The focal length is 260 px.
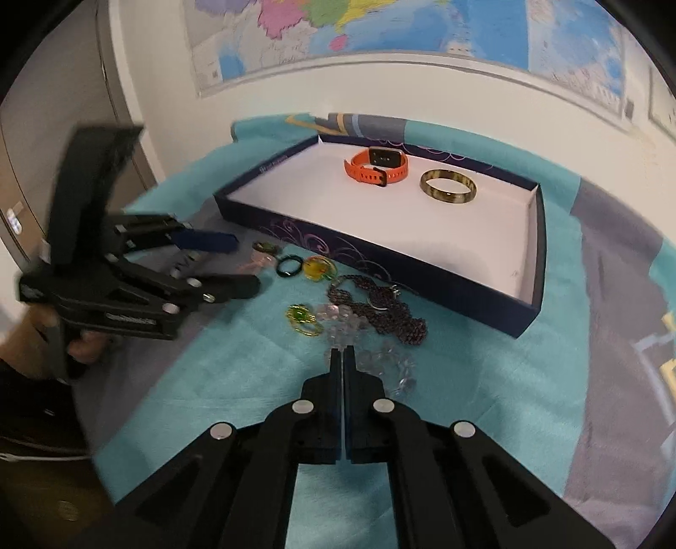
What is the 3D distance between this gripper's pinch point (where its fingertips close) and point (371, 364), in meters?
0.020

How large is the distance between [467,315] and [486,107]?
0.287m

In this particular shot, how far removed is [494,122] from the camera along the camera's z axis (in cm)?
23.8

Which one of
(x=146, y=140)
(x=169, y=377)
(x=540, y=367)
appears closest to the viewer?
(x=540, y=367)

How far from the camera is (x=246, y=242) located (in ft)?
0.735

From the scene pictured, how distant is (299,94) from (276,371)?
1.566ft

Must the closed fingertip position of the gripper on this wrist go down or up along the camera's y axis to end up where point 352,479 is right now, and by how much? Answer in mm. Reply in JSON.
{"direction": "down", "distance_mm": 53}

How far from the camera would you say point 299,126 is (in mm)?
406

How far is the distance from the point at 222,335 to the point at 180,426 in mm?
69

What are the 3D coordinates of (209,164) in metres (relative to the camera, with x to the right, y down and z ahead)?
(-0.248, -0.242, 0.405)

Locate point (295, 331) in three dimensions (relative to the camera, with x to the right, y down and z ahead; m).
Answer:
(-0.027, 0.025, 0.159)

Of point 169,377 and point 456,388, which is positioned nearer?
point 456,388

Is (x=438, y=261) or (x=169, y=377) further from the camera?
(x=438, y=261)

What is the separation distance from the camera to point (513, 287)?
158 mm

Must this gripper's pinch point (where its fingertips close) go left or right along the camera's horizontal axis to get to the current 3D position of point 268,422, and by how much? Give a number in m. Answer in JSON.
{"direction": "left", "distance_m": 0.022}

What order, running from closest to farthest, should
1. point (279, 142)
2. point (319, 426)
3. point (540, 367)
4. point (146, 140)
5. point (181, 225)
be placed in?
point (319, 426) → point (540, 367) → point (181, 225) → point (279, 142) → point (146, 140)

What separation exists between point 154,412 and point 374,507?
146 millimetres

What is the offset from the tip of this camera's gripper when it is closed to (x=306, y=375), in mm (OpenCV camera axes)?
(-20, 10, 10)

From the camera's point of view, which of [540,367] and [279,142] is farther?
[279,142]

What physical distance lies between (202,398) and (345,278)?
126mm

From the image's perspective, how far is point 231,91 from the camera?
0.445 m

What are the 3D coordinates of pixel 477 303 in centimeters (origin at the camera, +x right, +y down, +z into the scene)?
(8.1, 0.7, 13.6)

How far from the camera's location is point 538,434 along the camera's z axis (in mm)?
94

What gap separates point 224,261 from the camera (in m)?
0.211

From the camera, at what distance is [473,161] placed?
23.1 centimetres

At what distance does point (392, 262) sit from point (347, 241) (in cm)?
3.2

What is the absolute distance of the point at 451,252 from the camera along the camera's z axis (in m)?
0.186
